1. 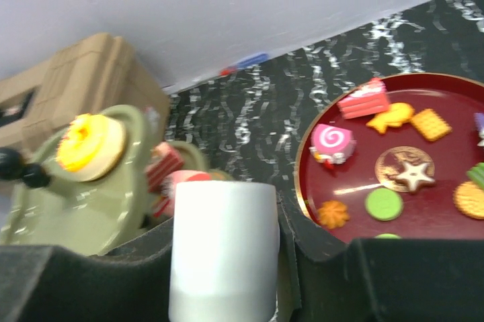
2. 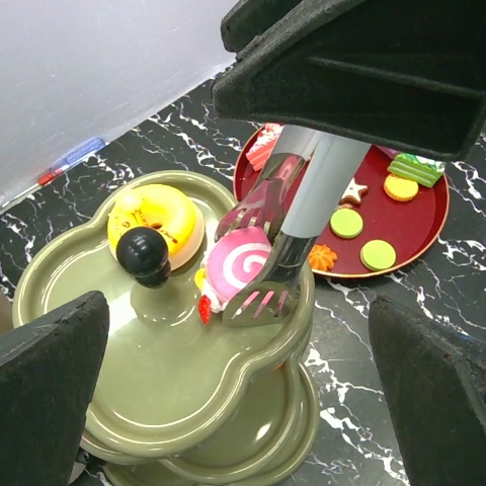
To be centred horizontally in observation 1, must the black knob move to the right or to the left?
right

